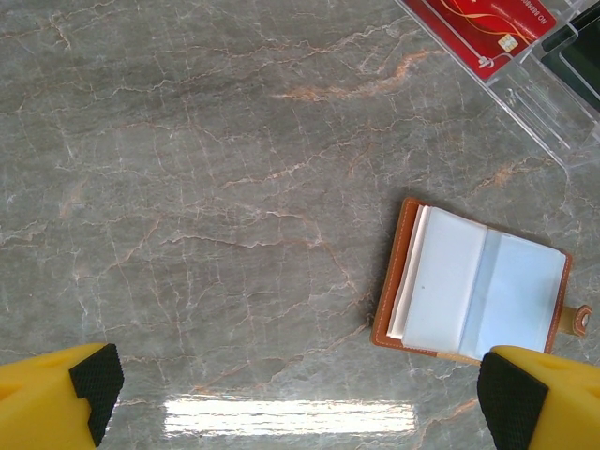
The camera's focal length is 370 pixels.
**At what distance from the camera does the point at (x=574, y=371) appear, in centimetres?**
I'd estimate 7.4 cm.

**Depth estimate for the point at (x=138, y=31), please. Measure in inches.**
The depth is 9.1 in.

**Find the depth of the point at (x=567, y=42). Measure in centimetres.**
It's roughly 24.6 cm from the lens.

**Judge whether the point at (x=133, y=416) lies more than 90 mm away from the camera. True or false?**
True.

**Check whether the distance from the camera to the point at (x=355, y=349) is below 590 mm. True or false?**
True.

